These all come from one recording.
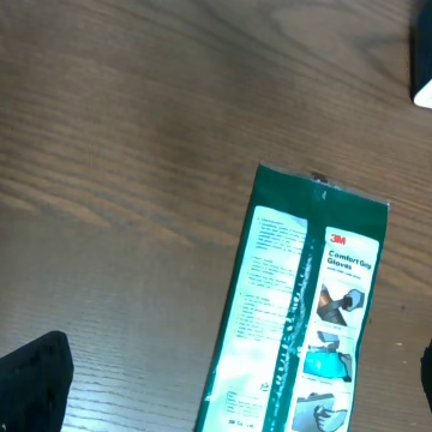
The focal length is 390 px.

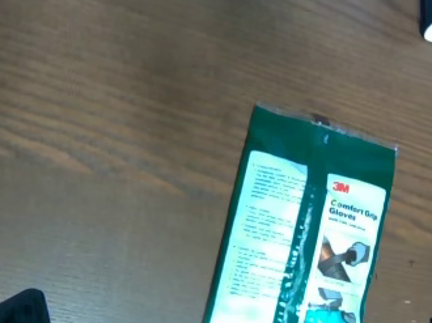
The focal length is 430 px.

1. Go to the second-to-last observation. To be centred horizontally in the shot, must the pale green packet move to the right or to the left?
left
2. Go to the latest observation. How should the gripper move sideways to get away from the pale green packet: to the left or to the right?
left
